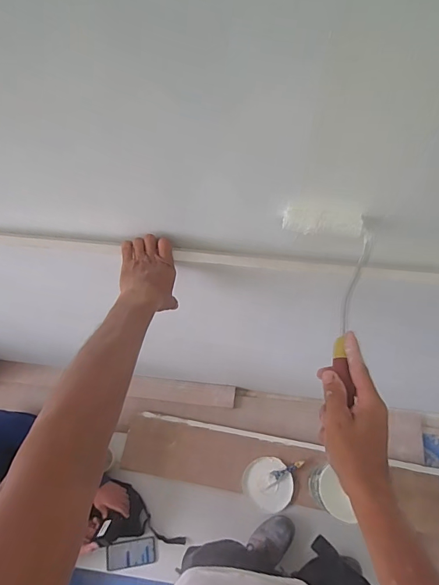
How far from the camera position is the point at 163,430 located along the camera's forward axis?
4.400 ft

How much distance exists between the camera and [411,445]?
1.36m

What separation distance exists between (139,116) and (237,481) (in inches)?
45.93

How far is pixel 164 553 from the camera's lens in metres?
1.22

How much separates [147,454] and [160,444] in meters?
0.06

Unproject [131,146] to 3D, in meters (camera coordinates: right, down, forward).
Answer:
(-0.139, -0.231, 0.600)

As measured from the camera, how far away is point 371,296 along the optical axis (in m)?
1.60

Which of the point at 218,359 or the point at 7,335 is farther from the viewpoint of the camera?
the point at 7,335

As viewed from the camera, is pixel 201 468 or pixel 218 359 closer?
pixel 218 359

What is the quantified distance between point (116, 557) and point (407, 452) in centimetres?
104.4

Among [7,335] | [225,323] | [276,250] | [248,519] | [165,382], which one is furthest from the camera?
[7,335]

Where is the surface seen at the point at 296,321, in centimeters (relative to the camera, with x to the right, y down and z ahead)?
(22.3, 8.3, 109.7)

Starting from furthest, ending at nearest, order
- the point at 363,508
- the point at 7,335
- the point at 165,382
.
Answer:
the point at 7,335 > the point at 165,382 > the point at 363,508

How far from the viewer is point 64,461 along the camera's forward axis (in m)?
0.30

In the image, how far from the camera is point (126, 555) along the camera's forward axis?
1198 mm

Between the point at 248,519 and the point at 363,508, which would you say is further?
the point at 248,519

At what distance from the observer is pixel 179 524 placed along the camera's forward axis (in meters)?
1.25

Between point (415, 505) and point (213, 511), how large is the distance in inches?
25.11

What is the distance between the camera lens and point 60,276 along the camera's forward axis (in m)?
1.68

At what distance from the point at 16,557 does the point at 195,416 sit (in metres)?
1.21

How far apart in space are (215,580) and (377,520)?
0.904 feet

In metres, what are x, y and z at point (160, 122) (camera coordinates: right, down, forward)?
(-0.095, -0.274, 0.615)

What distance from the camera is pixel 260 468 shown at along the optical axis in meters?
1.29
